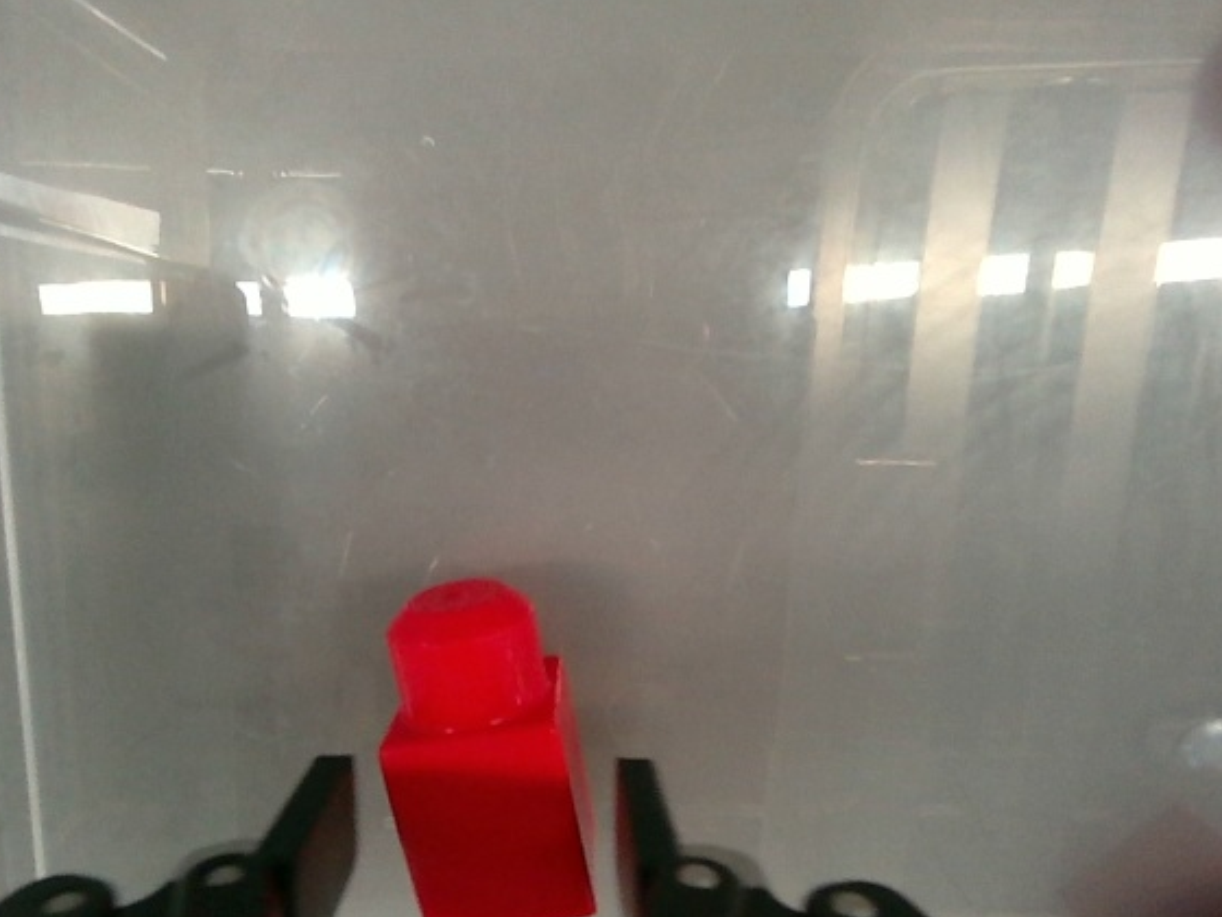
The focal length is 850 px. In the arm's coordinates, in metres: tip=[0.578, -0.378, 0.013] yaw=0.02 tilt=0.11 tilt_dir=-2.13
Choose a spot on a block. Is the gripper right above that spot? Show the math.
Block: pixel (476, 780)
Where the gripper would land: (481, 835)
Error right in the image ≈ 0.002 m
Error up in the image ≈ 0.024 m
Image right, in the arm's axes = (cos(yaw), sin(yaw)) = (cos(0.02), sin(0.02)) = (1.000, 0.020)
Image up, in the arm's axes = (-sin(yaw), cos(yaw)) = (-0.020, 1.000)
Move = error right × image right + error up × image up = 0.002 × (1.000, 0.020) + 0.024 × (-0.020, 1.000) = (0.002, 0.024) m
New position = tip + move = (0.578, -0.378) + (0.002, 0.024) = (0.580, -0.354) m
Length of the move = √(0.002² + 0.024²) = 0.024 m
Lined up (within 0.02 m)? 0.024 ≥ 0.02, so no
